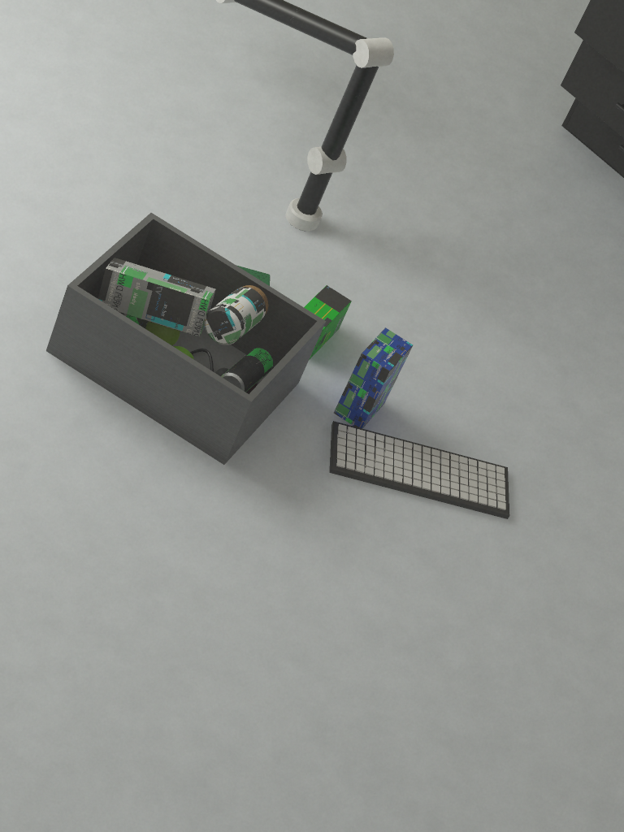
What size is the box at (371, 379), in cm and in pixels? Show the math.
Actual size ≈ 19.3 cm
Opposite edges: (350, 423), (395, 334)
Apparent size = √((395 − 350)² + (423 − 334)²) = 100 px
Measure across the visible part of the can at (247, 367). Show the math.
Actual size ≈ 5.2 cm
Opposite edges: (240, 359), (259, 380)
Apparent size = √((259 − 240)² + (380 − 359)²) = 28 px
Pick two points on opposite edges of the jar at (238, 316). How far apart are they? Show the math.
Actual size ≈ 7.3 cm
Opposite edges: (224, 299), (249, 330)
Apparent size = √((249 − 224)² + (330 − 299)²) = 40 px
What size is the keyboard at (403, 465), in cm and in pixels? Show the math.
Actual size ≈ 35.7 cm
Opposite edges: (331, 446), (508, 493)
Apparent size = √((508 − 331)² + (493 − 446)²) = 183 px
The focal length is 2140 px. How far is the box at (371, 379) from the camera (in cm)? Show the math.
Distance = focal length × actual size ÷ apparent size = 2140 × 19.3 ÷ 100 = 413.0 cm
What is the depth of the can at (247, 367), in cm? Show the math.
Distance = focal length × actual size ÷ apparent size = 2140 × 5.2 ÷ 28 = 397.4 cm
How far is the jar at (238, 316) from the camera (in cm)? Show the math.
Distance = focal length × actual size ÷ apparent size = 2140 × 7.3 ÷ 40 = 390.6 cm
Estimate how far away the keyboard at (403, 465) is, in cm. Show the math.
Distance = focal length × actual size ÷ apparent size = 2140 × 35.7 ÷ 183 = 417.5 cm
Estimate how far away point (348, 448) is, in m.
4.034
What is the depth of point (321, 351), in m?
4.229
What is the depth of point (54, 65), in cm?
459.8
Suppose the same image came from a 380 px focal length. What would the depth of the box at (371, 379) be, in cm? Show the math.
Distance = focal length × actual size ÷ apparent size = 380 × 19.3 ÷ 100 = 73.3 cm
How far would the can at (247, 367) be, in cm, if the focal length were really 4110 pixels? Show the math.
Distance = focal length × actual size ÷ apparent size = 4110 × 5.2 ÷ 28 = 763.3 cm
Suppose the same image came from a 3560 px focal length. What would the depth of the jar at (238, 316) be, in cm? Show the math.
Distance = focal length × actual size ÷ apparent size = 3560 × 7.3 ÷ 40 = 649.7 cm
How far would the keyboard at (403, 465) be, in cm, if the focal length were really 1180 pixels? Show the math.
Distance = focal length × actual size ÷ apparent size = 1180 × 35.7 ÷ 183 = 230.2 cm
